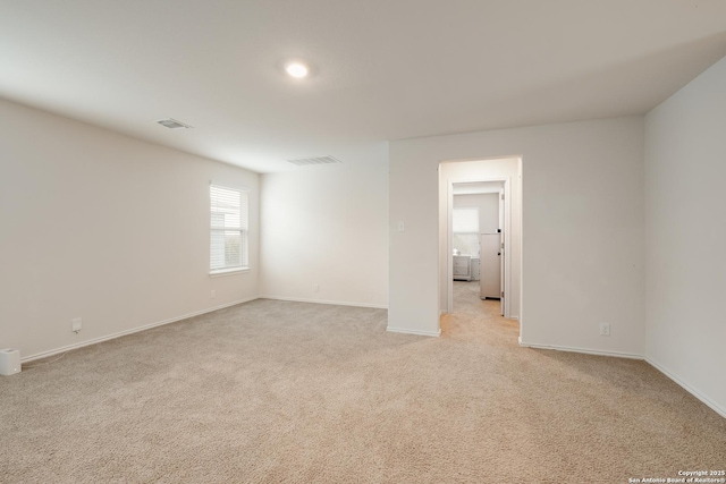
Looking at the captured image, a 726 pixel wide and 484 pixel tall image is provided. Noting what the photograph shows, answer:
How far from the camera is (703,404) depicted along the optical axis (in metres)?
2.21

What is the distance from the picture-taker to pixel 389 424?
1964 millimetres

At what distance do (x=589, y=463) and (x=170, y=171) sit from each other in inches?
205

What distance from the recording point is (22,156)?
294cm

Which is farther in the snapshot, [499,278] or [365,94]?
[499,278]

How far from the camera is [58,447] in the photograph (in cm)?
174

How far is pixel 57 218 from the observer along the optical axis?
3193mm

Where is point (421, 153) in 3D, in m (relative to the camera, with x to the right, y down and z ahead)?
(0.72, -1.10, 3.85)

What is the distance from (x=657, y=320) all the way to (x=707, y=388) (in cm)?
77

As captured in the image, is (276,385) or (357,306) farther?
(357,306)

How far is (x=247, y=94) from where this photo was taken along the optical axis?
8.86 ft

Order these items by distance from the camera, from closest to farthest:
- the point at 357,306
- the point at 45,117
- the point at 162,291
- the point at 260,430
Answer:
the point at 260,430 < the point at 45,117 < the point at 162,291 < the point at 357,306

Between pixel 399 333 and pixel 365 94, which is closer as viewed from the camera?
pixel 365 94

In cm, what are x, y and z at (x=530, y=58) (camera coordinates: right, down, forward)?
(115, -127, 214)

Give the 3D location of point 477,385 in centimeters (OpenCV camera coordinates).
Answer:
(91, 115, 248)

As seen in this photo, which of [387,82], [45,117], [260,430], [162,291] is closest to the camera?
[260,430]

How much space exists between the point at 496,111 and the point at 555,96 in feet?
1.62

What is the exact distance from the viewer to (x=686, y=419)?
2.01 meters

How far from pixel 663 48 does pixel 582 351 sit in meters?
2.73

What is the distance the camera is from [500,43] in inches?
77.7

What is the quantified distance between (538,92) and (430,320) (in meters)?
2.60

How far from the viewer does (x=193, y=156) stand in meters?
4.68

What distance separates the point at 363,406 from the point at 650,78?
130 inches
